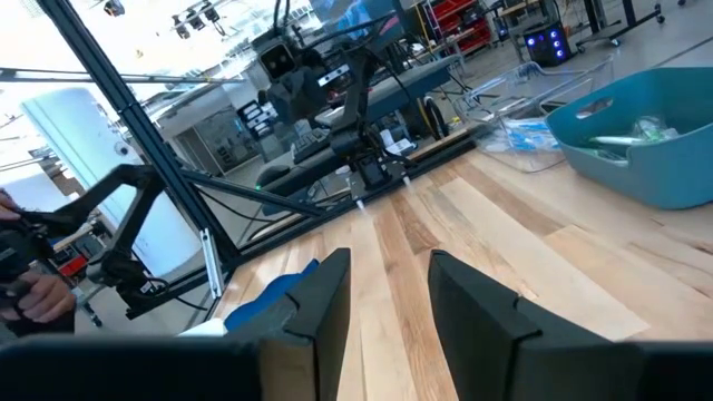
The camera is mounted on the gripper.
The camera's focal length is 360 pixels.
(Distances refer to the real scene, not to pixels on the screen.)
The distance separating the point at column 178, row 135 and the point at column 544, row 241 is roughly 4727 mm.
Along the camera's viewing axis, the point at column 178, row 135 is 4389 mm out.
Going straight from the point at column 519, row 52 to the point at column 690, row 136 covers 5028 mm.
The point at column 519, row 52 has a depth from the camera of 4599 mm.
